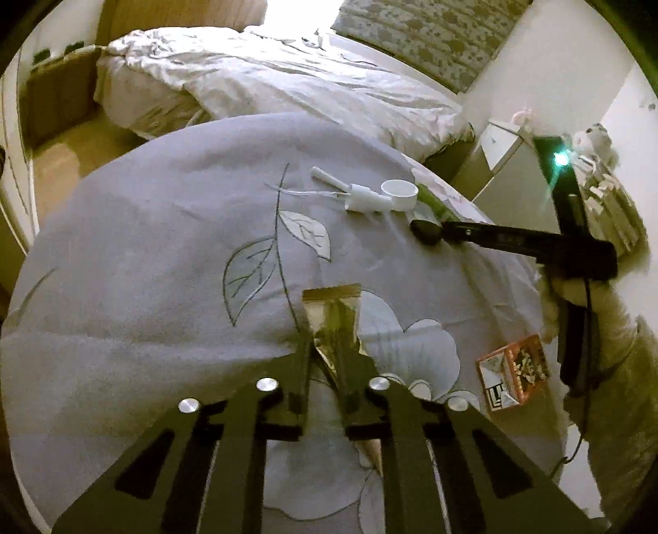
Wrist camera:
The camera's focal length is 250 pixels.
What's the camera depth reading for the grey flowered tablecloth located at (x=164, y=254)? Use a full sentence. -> The estimated depth of the grey flowered tablecloth located at (x=164, y=254) from the camera is 0.117 meters.
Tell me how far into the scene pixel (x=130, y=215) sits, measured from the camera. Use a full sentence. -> In camera coordinates, pixel (x=130, y=215) has a depth of 0.116 meters.
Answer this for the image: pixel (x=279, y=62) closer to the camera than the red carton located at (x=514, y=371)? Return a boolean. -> False
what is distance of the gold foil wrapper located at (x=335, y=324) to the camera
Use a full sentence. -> From where the picture was taken, the gold foil wrapper located at (x=335, y=324) is about 0.125 meters away.
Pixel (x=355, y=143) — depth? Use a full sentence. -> The distance between the lens and pixel (x=355, y=143) is 0.279 meters.
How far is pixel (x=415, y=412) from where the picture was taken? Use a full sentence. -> The camera sees pixel (x=415, y=412) at a depth of 0.065 meters.
